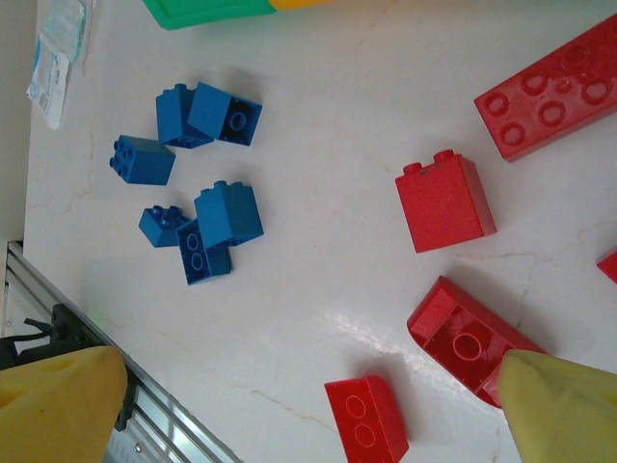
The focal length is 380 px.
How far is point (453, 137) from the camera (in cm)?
19.8
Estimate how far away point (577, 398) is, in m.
0.068
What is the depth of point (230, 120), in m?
0.266
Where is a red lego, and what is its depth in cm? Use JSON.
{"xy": [564, 92], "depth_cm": 15.3}
